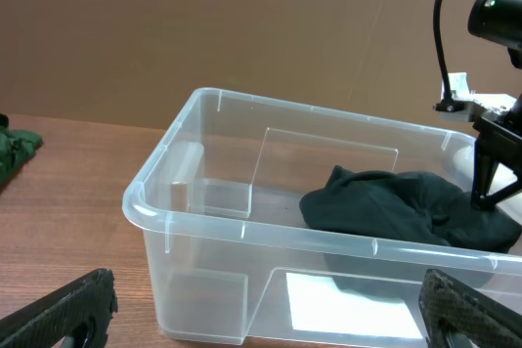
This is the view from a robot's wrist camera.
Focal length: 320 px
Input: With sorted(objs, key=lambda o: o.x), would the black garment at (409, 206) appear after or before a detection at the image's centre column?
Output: After
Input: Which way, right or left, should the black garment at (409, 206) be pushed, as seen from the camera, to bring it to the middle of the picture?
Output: Left
